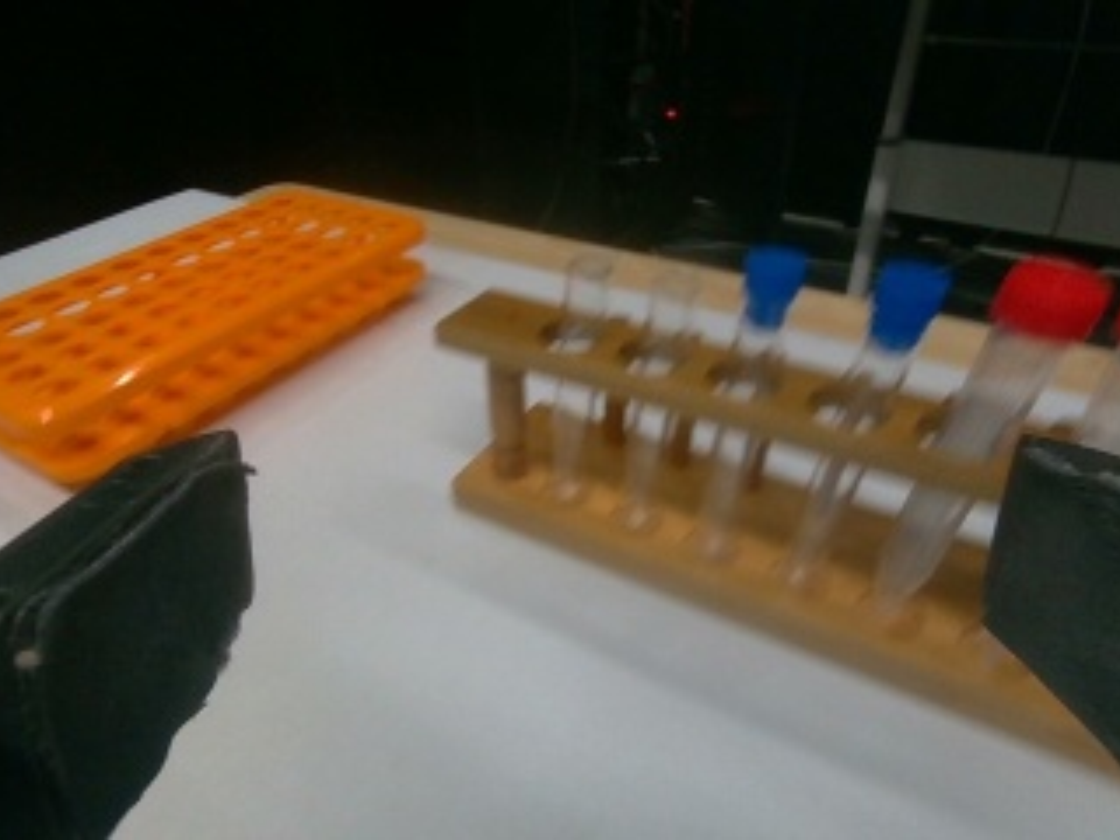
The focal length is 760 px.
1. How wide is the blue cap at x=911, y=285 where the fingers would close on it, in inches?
0.6 in or so.
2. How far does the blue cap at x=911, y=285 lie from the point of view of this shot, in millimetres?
187 mm, roughly.
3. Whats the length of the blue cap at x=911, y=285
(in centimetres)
I'd put the blue cap at x=911, y=285 at 2.3 cm.
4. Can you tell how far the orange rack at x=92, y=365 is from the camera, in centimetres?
Its depth is about 32.6 cm.
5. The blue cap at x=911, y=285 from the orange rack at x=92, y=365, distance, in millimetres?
The distance is about 316 mm.
